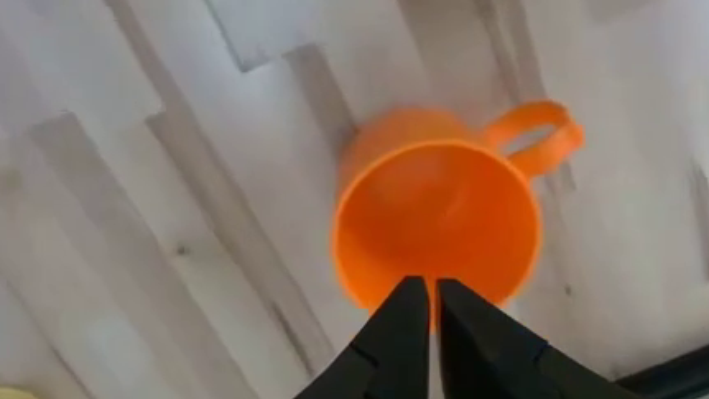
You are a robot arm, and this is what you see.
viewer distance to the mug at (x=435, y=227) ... 301 mm
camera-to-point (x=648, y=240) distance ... 313 mm
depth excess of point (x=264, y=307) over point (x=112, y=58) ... 47 mm
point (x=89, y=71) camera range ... 280 mm
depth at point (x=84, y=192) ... 300 mm
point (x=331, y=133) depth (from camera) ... 291 mm
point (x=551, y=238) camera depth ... 312 mm
